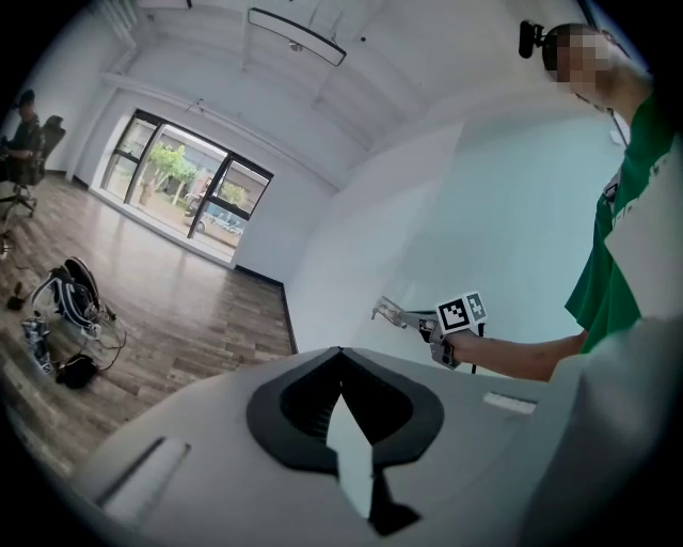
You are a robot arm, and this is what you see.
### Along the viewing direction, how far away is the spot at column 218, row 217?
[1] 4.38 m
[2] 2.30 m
[2]

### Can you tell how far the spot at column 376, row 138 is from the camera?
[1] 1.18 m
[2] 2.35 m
[2]

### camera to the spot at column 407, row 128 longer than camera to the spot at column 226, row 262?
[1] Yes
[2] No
[2]

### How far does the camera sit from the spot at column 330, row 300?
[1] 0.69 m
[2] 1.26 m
[2]

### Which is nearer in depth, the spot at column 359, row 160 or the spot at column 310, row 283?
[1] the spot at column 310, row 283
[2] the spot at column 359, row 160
[1]

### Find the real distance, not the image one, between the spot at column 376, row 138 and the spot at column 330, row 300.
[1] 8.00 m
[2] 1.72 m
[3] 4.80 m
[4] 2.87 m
[4]

